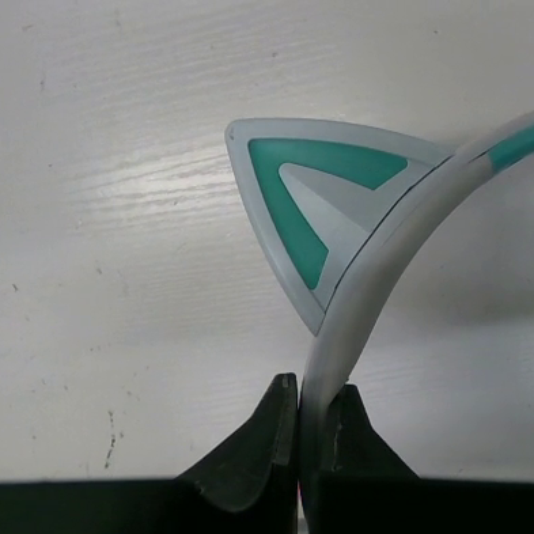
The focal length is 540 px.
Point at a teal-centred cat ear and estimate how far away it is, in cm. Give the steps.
Pixel: (318, 182)
Edges: (230, 126), (371, 233)
Size in the image = sqrt((371 - 230)^2 + (233 - 126)^2) = 177 px
Real size: about 4.1 cm
Depth = focal length * real size / size in the image = 540 * 4.1 / 177 = 12.5 cm
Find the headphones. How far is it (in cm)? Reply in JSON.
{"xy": [345, 200], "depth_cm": 12.3}
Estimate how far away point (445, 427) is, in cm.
31.3
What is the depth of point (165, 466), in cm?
33.0
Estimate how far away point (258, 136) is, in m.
0.123
